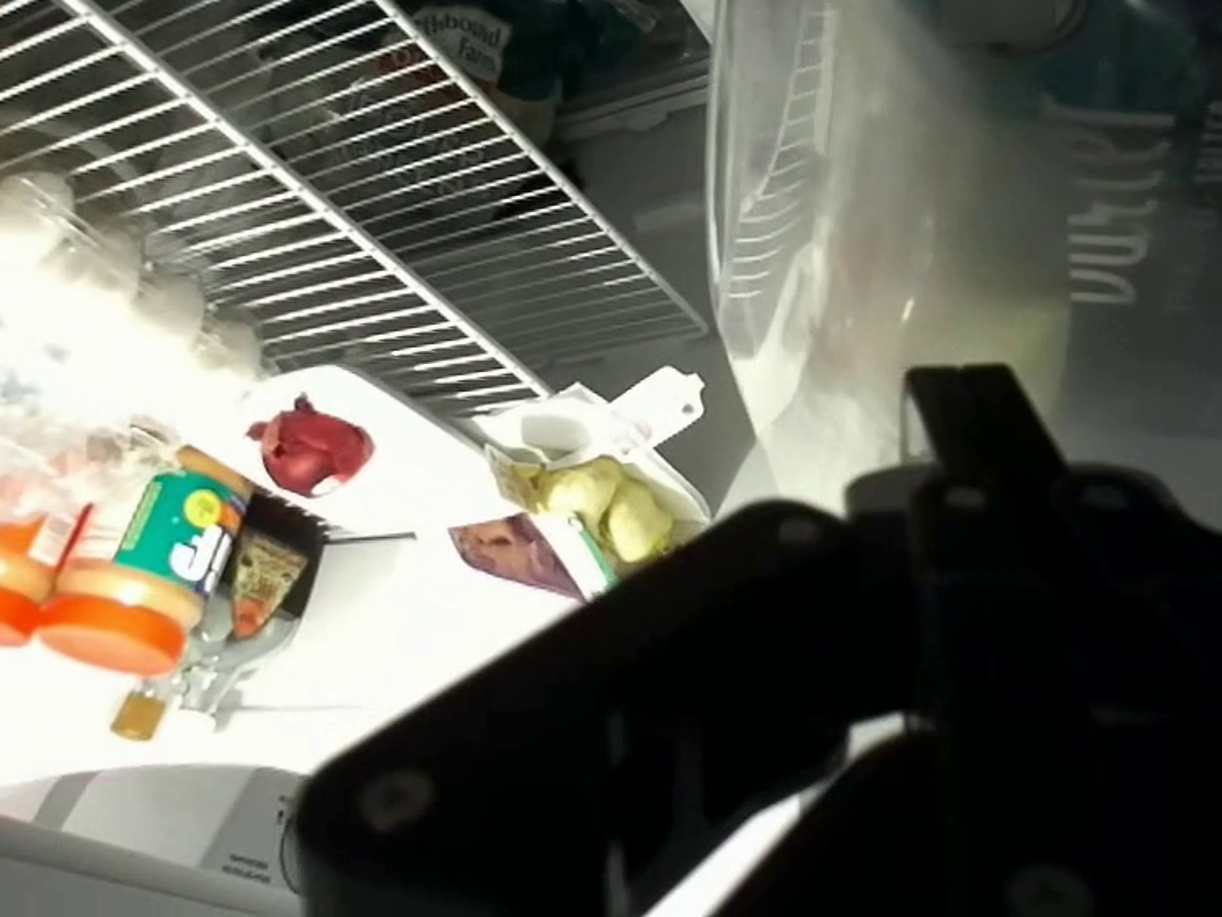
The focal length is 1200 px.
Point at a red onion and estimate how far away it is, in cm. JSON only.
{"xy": [312, 447], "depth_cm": 83.6}
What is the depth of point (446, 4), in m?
1.037
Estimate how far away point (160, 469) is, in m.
0.685
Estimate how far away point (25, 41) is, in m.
0.568
